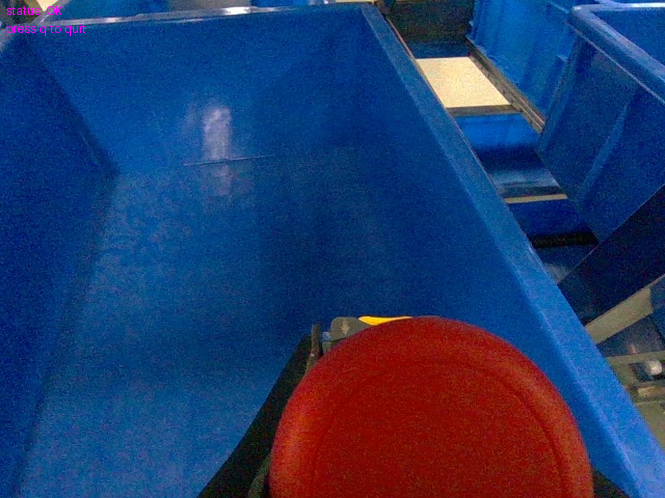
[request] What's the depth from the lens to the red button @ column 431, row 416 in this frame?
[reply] around 6.0 centimeters
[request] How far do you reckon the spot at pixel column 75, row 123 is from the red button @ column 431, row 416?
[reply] around 52.4 centimeters
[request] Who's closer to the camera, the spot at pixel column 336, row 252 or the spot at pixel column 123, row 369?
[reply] the spot at pixel column 123, row 369
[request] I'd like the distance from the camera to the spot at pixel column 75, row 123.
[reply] around 45.3 centimeters
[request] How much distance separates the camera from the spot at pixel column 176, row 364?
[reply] around 35.1 centimeters
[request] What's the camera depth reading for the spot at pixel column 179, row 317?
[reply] around 38.2 centimeters
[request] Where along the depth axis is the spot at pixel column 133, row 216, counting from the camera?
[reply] around 46.7 centimeters
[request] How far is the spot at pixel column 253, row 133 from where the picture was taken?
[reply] around 50.6 centimeters
